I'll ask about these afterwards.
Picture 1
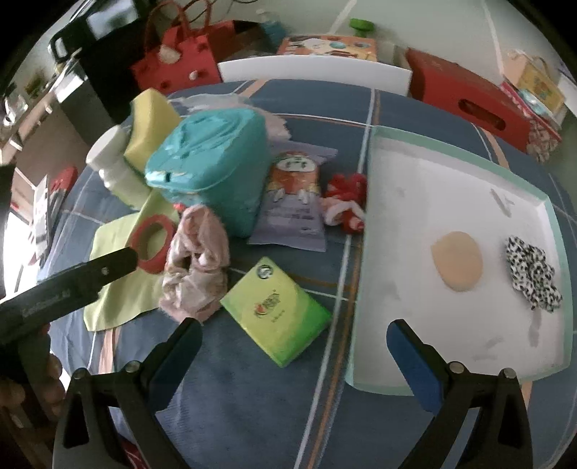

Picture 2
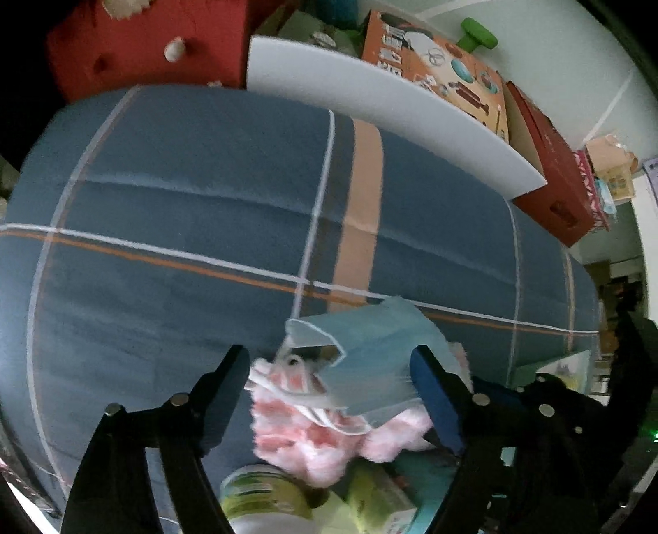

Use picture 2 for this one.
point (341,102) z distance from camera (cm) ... 21
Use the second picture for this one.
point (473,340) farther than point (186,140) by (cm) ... 5
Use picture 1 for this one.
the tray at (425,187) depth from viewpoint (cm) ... 19
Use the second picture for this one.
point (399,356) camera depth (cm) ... 12
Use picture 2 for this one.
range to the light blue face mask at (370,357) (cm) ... 11
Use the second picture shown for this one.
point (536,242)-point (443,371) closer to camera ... point (443,371)
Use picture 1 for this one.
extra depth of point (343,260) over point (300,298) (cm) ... 3
